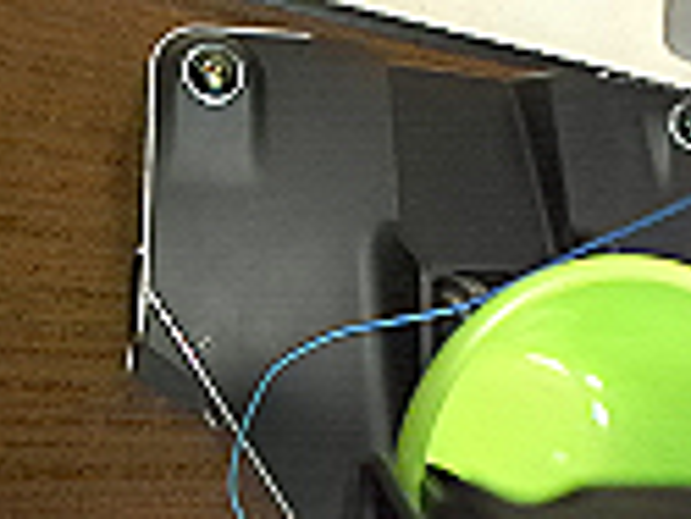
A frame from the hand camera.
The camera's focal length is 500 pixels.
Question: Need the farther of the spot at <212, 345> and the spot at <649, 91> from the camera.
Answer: The spot at <649, 91> is farther.

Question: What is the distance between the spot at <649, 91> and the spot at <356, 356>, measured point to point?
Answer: About 46.9 centimeters.

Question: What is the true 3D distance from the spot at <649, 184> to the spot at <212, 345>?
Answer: It comes to 50.6 centimeters.

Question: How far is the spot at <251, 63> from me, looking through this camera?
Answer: About 45.5 centimeters from the camera.

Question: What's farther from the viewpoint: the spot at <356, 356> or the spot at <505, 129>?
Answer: The spot at <505, 129> lies farther out.

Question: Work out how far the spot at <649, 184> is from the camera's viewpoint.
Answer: About 58.7 centimeters from the camera.

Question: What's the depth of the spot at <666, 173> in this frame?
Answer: Depth: 59.7 centimeters.

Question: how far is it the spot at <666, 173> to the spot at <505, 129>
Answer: 18.5 centimeters or so.

